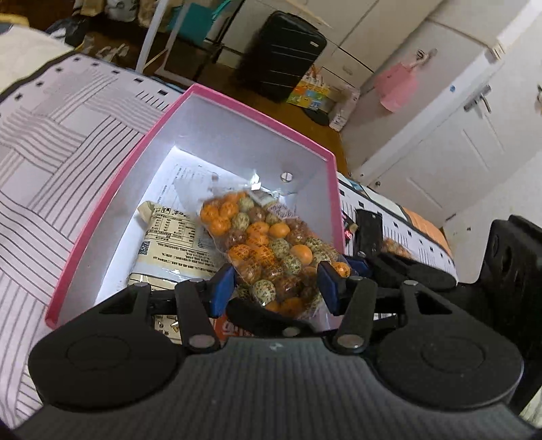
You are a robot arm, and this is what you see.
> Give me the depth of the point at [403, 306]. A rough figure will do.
~7 cm
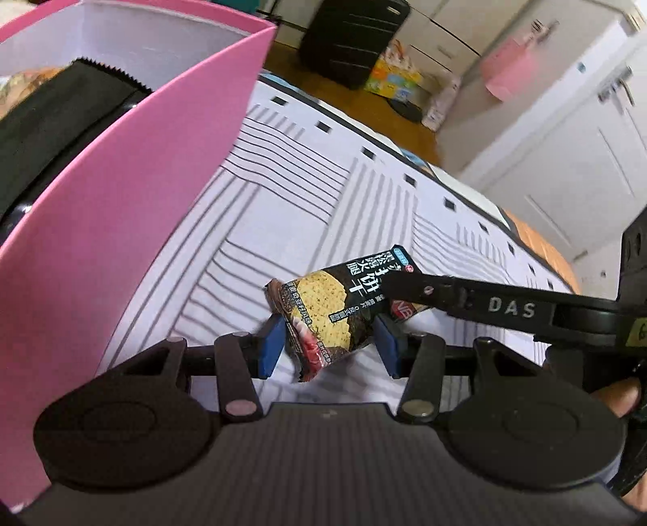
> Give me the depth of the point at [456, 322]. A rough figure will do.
~23 cm
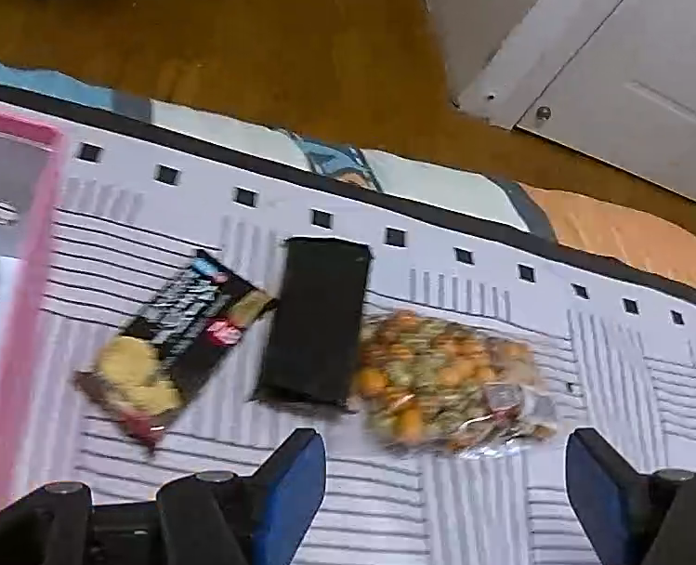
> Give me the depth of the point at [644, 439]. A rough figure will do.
~48 cm
